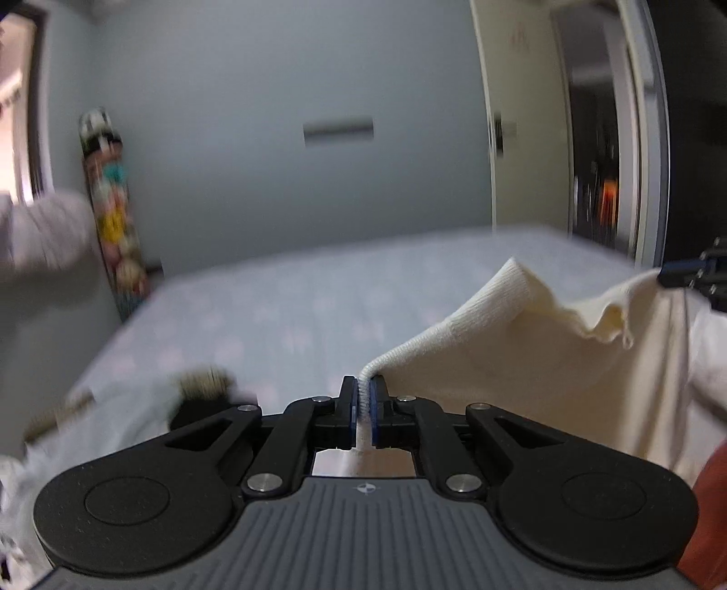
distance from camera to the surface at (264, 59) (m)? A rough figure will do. About 1.62 m from the camera.
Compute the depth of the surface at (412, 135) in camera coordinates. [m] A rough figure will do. Maybe 1.93 m.
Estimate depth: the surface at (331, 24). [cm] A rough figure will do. Approximately 158 cm.
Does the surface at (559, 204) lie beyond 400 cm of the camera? nope
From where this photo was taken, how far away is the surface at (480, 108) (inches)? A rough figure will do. About 75 in.
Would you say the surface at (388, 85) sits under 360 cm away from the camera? yep
